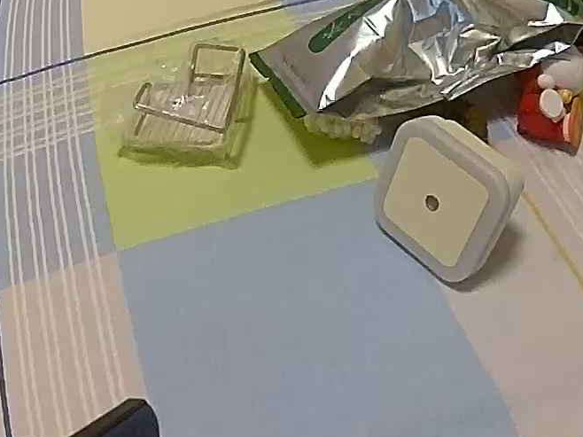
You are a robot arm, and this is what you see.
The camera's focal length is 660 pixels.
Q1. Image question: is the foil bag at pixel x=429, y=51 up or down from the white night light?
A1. Up.

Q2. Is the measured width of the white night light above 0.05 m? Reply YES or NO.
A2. YES.

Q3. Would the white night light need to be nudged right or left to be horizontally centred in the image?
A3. Left.

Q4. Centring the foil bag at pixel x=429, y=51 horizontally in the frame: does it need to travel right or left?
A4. Left.

